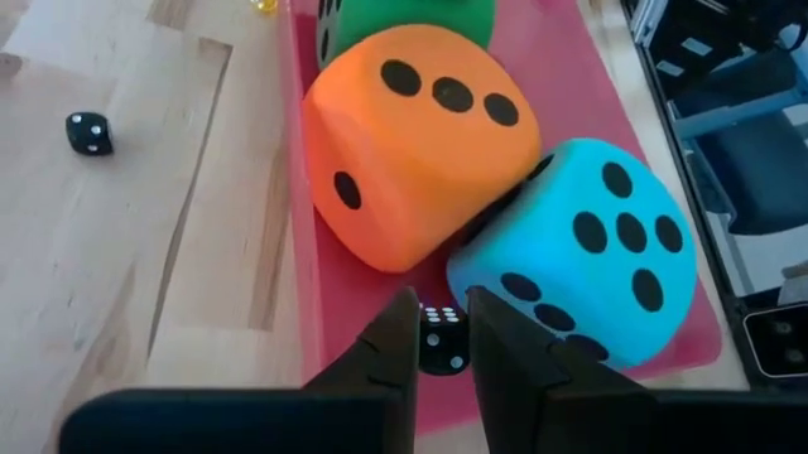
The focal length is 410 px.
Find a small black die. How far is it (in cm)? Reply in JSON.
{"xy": [442, 343], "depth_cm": 10.1}
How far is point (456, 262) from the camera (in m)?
0.191
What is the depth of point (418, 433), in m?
0.179
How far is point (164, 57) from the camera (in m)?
0.207
